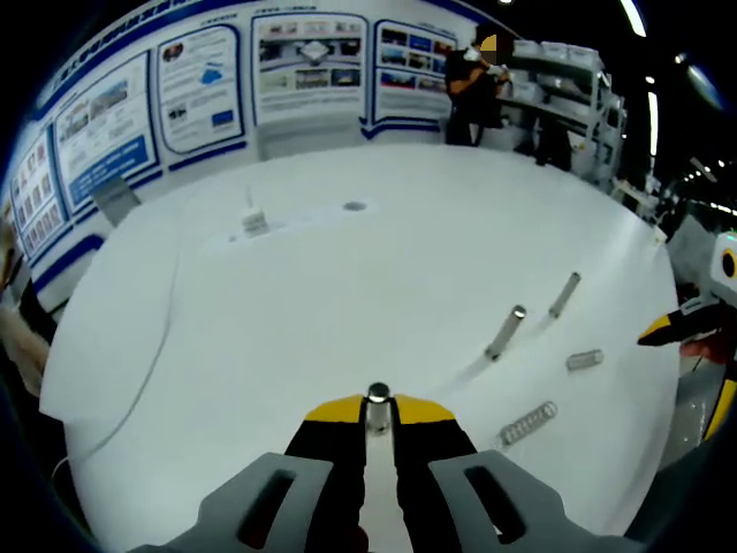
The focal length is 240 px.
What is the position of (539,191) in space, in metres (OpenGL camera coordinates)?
(0.531, 0.287, -0.607)

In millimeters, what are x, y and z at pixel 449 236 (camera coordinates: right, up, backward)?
(113, 67, -344)

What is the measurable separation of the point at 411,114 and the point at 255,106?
143.7cm

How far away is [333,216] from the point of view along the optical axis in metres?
0.385

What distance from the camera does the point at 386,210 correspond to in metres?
0.406

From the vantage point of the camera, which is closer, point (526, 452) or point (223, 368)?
point (526, 452)

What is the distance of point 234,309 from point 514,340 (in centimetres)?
28.7

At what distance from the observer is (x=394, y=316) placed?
0.229 meters

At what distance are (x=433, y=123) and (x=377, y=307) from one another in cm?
257.0

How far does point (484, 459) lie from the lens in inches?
2.07

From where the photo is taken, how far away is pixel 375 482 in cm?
11.9

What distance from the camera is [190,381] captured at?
6.33 inches

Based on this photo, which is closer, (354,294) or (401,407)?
(401,407)

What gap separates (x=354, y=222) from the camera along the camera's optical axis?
36.8 centimetres

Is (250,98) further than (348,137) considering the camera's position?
Yes

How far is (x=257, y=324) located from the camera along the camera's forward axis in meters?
0.216

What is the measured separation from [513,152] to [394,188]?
1.391m

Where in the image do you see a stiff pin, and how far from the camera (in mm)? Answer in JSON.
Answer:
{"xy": [379, 399], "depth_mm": 111}
